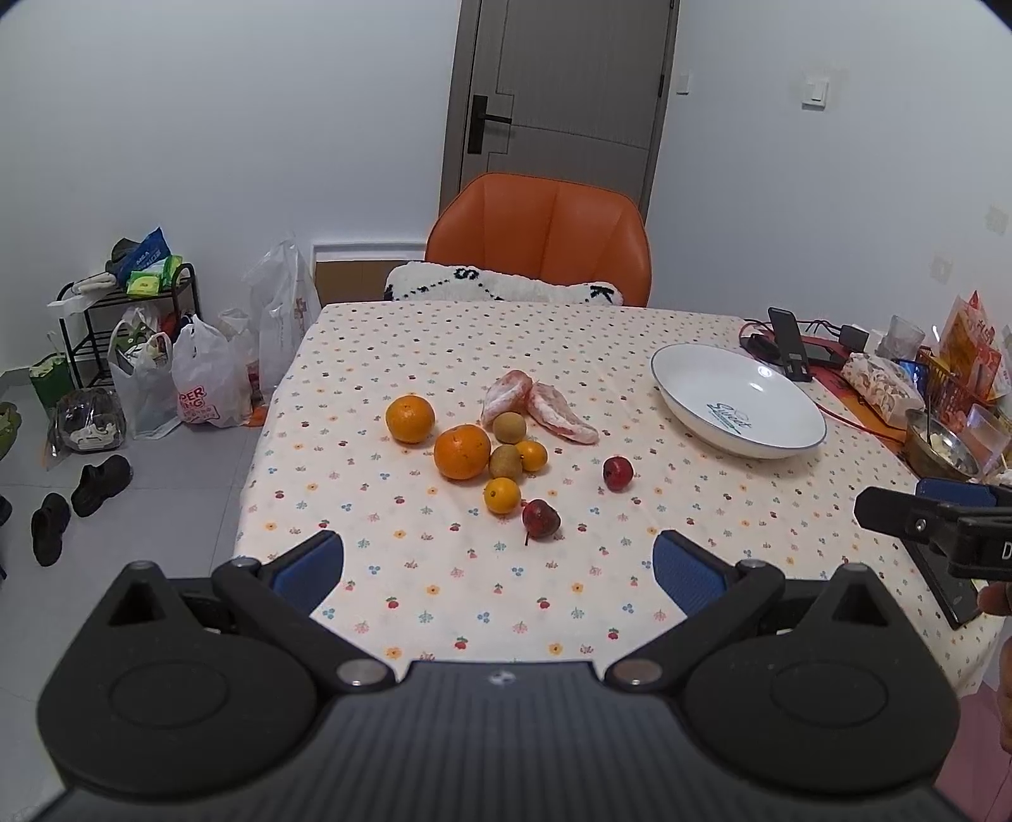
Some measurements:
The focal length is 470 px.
Imagine someone sliding the white plate near x=743, y=406 over to the small orange near x=462, y=449. Right or left, in the image?
A. left B. right
-> A
If the fingers spread to 20 mm, is the small orange near x=462, y=449 narrow enough for them?
A. Yes B. No
-> B
To bring the small red fruit near x=617, y=466 to the small orange near x=462, y=449, is the motion to the right or to the left in the image?
A. left B. right
-> A
i need to know: does the white plate near x=743, y=406 go farther from the camera or closer to the camera when it's moved to the small orange near x=462, y=449?
A. farther B. closer
-> B
